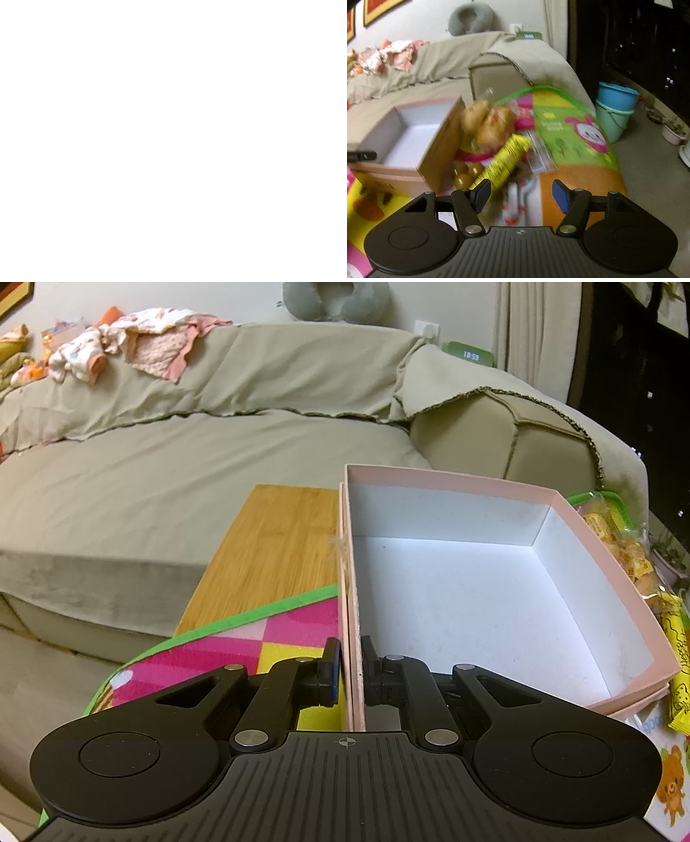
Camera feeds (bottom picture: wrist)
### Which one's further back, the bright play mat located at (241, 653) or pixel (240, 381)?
pixel (240, 381)

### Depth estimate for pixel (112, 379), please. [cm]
68.9

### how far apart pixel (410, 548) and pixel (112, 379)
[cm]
107.9

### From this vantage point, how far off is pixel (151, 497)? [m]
0.453

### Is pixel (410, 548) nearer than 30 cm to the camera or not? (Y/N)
Y.

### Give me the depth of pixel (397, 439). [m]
0.705

